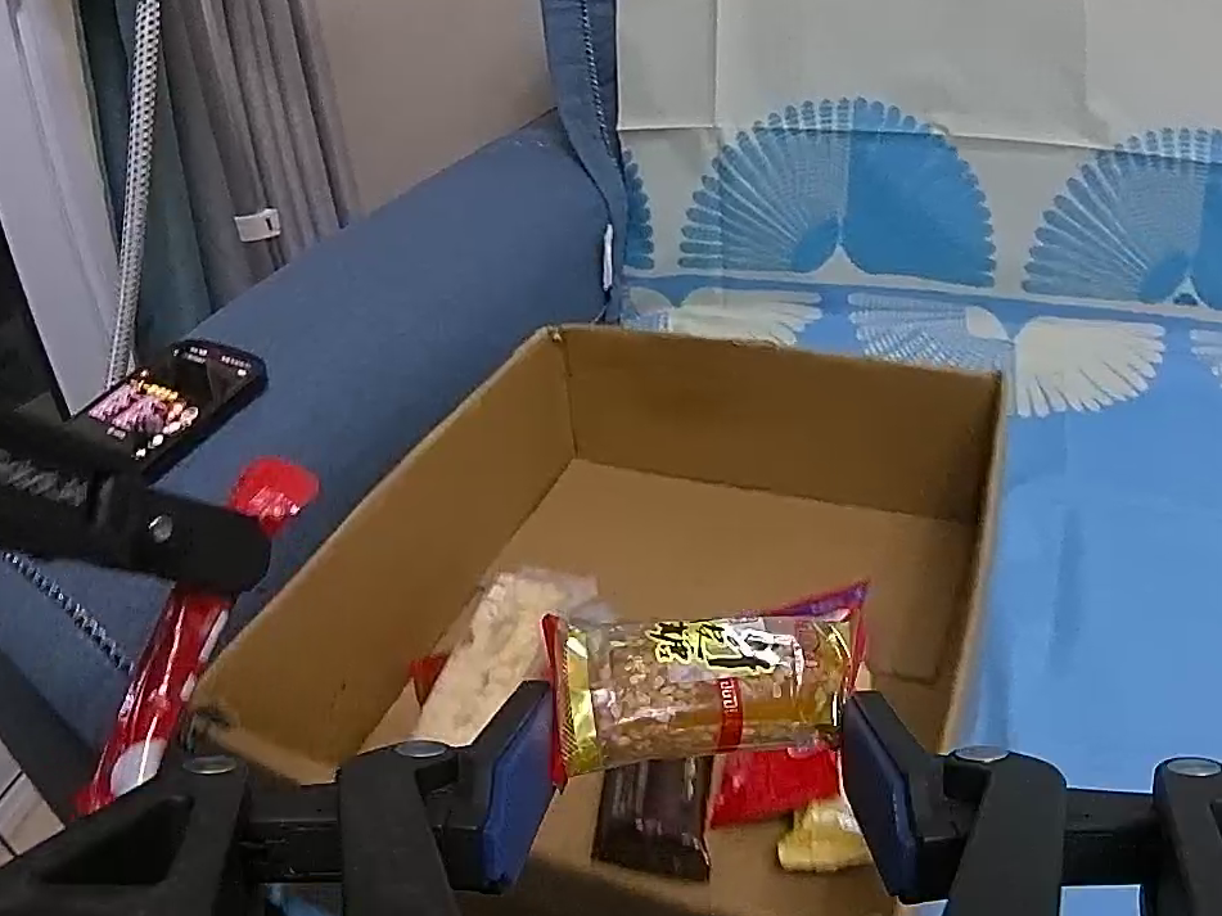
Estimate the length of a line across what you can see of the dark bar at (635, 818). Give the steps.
True span ≈ 4.6 cm
Opposite edges: (597, 818), (706, 819)
Span in the image = √((706 − 597)² + (819 − 818)²) = 109 px
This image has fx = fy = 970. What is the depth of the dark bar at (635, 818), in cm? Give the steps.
Distance from the camera = focal length × true span ÷ span in the image = 970 × 4.6 ÷ 109 = 40.9 cm
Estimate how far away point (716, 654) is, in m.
0.145
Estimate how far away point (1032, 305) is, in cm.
77.5
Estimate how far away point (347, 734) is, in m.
0.430
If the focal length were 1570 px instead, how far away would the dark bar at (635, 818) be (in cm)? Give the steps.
Distance from the camera = focal length × true span ÷ span in the image = 1570 × 4.6 ÷ 109 = 66.3 cm
